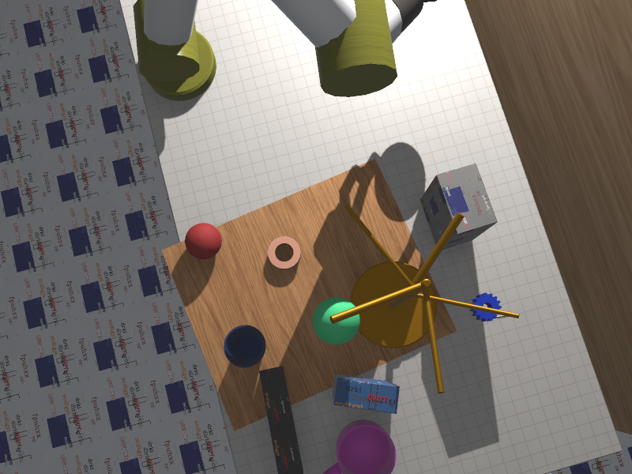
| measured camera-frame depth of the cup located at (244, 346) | 42.9 inches |
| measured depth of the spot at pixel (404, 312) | 42.8 inches |
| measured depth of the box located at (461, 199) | 38.0 inches |
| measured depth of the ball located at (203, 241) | 41.9 inches |
